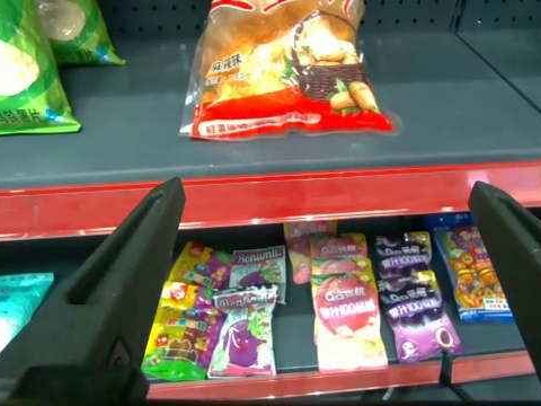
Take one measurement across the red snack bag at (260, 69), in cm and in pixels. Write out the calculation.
True size ≈ 15.1 cm
Edges: (193, 69), (363, 69)
Apparent size = 363 − 193 = 170 px
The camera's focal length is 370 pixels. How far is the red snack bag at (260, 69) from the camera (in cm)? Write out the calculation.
Depth = focal length × true size ÷ apparent size = 370 × 15.1 ÷ 170 = 32.9 cm
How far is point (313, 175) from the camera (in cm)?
29.8
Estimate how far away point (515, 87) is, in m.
0.41
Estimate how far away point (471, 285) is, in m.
0.67
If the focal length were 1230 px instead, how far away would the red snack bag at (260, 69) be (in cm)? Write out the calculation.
Depth = focal length × true size ÷ apparent size = 1230 × 15.1 ÷ 170 = 109.3 cm
